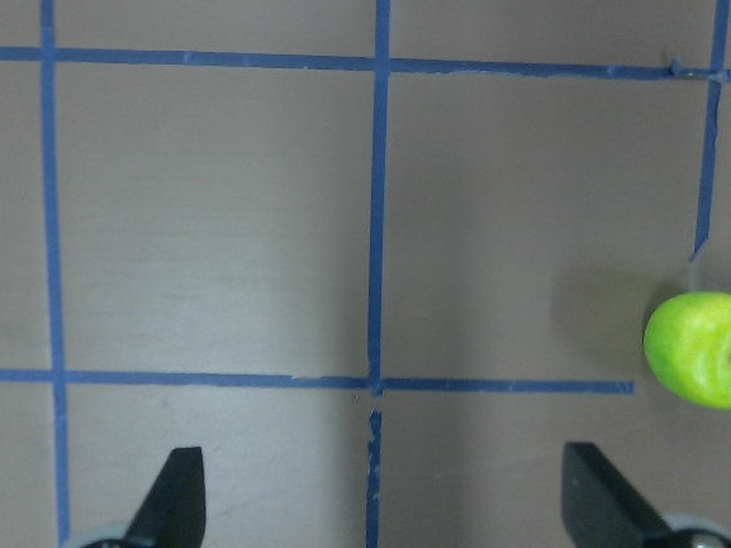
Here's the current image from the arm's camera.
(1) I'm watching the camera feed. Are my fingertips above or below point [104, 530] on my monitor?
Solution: above
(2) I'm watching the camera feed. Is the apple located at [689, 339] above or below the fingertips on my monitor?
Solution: above
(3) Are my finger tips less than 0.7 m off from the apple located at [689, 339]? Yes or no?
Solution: yes
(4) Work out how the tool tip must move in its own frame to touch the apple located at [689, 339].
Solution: 0.223 m to the right, 0.031 m down and 0.231 m forward
